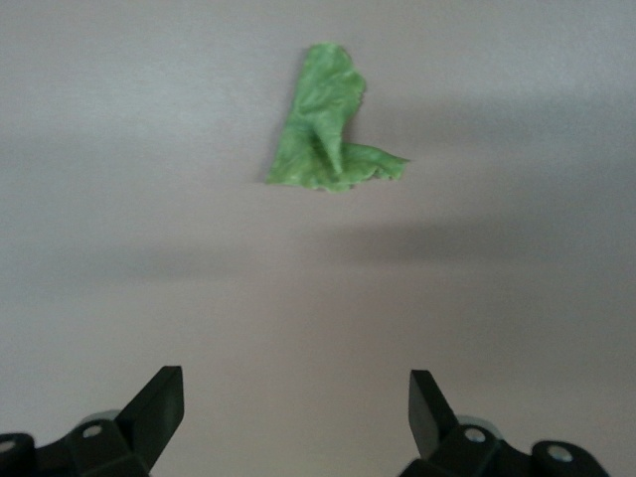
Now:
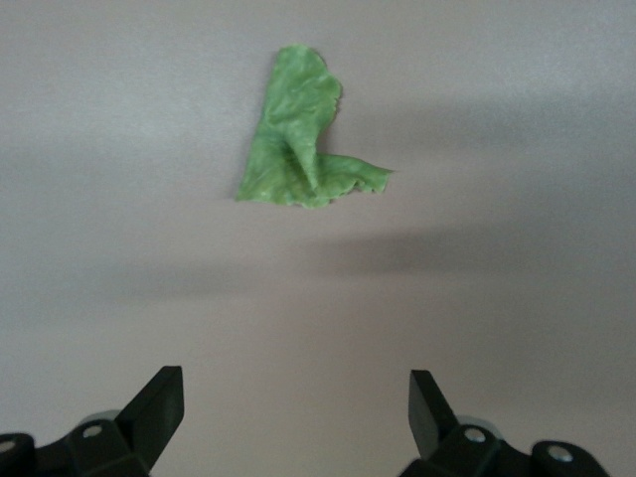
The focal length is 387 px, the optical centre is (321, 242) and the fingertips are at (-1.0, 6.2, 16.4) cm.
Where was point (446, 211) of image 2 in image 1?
[456, 198]
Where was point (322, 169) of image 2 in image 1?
[345, 157]
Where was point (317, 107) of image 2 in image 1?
[343, 100]
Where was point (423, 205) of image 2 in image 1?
[435, 192]
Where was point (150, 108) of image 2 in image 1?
[188, 97]
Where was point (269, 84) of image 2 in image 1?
[300, 78]
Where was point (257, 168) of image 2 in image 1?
[287, 154]
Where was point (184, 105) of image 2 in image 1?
[219, 95]
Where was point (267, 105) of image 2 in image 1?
[297, 97]
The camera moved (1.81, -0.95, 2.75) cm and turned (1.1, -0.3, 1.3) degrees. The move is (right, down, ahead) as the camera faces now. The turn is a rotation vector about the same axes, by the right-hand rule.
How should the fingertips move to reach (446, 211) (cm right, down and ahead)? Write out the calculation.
Same point in image 1: (456, 198)
Lens distortion: small
Without the rotation = (456, 198) rotated by (-1.1, 0.3, -1.3) degrees = (457, 202)
Disparity in x = 457 - 446 = 11 px
Pixels from centre = 457 - 321 = 136 px
Depth = (focal length * move right - pixels from centre * move ahead) / disparity = (387 * 1.81 - 136 * 2.75) / 11 = (700.47 - 374) / 11 = 326.47 / 11 = 29.7 cm
Right of the camera = (x - centre x) * depth / focal length = (446 - 321) * 29.7 / 387 = 9.6 cm
Down from the camera = (y - centre y) * depth / focal length = (211 - 242) * 29.7 / 387 = -2.4 cm
From the fingertips = (right, down, depth) - fingertips = (9.6, -2.4, 29.7) - (-1.0, 6.2, 16.4) = (10.6, -8.6, 13.3) cm
Between the fingers? no
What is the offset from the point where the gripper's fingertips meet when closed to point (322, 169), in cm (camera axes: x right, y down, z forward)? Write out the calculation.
Same point in image 1: (345, 157)
Lens distortion: small
Without the rotation = (345, 157) rotated by (-1.1, 0.3, -1.3) degrees = (345, 164)
Disparity in x = 345 - 322 = 23 px
Pixels from centre = 345 - 321 = 24 px
Depth = (focal length * move right - pixels from centre * move ahead) / disparity = (387 * 1.81 - 24 * 2.75) / 23 = (700.47 - 66) / 23 = 634.47 / 23 = 27.6 cm
Right of the camera = (x - centre x) * depth / focal length = (322 - 321) * 27.6 / 387 = 0.1 cm
Down from the camera = (y - centre y) * depth / focal length = (169 - 242) * 27.6 / 387 = -5.2 cm
From the fingertips = (right, down, depth) - fingertips = (0.1, -5.2, 27.6) - (-1.0, 6.2, 16.4) = (1.1, -11.4, 11.2) cm
Between the fingers? no
